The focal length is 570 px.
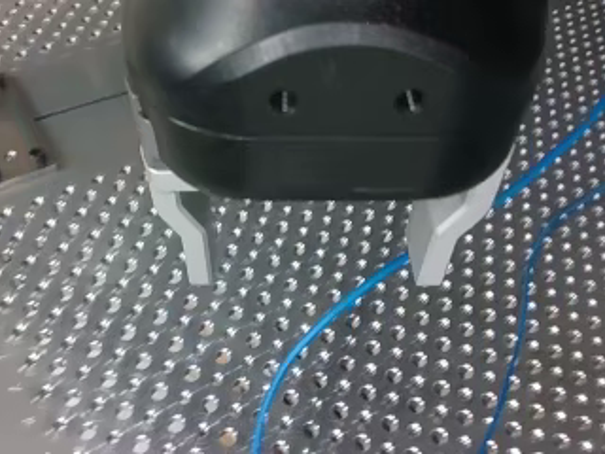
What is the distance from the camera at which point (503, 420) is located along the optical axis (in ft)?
1.094

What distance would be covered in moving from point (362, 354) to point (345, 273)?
0.056 m

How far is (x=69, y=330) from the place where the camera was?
0.318m

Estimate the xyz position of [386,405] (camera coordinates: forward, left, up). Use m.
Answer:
(0.325, -0.047, -0.101)

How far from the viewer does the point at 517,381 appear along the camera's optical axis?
35.0cm

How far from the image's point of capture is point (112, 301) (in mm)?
330

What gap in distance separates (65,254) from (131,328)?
0.066m

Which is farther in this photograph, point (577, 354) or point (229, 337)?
point (577, 354)

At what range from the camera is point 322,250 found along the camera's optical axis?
1.247ft

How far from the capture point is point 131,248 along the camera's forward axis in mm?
355

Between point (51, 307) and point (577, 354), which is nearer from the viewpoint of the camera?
point (51, 307)

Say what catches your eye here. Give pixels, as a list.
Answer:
- cable [337, 305]

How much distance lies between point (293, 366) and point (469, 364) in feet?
0.352

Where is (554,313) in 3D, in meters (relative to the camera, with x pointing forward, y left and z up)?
(0.387, -0.165, -0.057)

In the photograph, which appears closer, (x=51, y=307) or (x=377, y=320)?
(x=51, y=307)

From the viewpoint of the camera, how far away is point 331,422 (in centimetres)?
31.4

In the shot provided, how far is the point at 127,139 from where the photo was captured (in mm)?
406

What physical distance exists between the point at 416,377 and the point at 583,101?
1.056 feet
